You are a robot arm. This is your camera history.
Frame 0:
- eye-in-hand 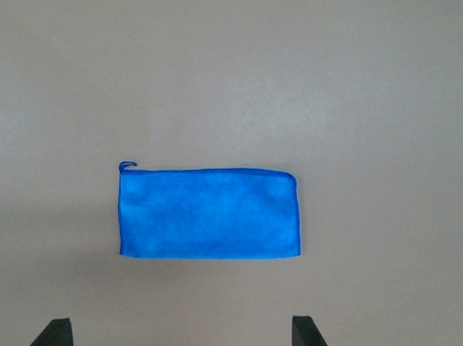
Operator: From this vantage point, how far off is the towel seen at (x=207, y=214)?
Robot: approximately 62.2 cm
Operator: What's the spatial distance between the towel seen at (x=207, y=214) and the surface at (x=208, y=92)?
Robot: approximately 20.2 cm
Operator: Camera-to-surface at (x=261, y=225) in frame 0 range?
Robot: approximately 62.5 cm
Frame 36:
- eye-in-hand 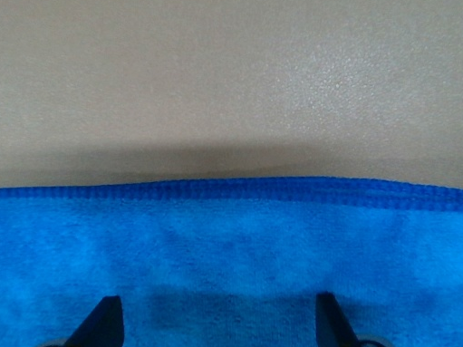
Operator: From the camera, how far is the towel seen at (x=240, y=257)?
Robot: approximately 14.9 cm
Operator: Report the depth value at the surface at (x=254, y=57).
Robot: approximately 14.4 cm
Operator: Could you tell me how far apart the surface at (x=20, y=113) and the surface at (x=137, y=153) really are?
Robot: approximately 5.7 cm
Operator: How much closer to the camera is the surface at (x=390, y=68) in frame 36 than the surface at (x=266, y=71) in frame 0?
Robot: 47.9 cm
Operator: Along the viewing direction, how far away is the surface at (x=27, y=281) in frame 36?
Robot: approximately 16.3 cm
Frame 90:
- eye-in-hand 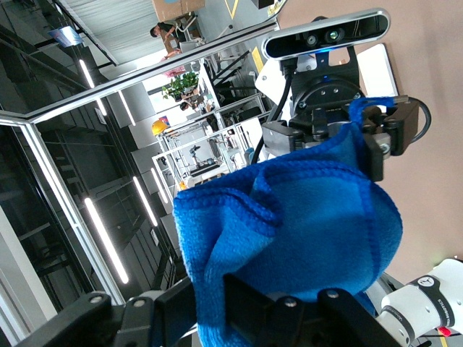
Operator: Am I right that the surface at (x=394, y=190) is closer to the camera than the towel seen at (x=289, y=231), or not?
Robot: no
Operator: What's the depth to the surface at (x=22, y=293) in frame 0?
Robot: approximately 62.2 cm
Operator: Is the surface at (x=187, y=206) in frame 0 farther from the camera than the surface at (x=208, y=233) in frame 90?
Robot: yes
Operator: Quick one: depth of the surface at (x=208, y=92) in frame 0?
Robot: approximately 61.5 cm
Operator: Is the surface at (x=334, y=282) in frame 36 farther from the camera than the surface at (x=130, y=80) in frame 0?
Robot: no
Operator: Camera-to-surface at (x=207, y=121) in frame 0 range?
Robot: approximately 61.8 cm
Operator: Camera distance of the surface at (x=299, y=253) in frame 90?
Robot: approximately 13.1 cm
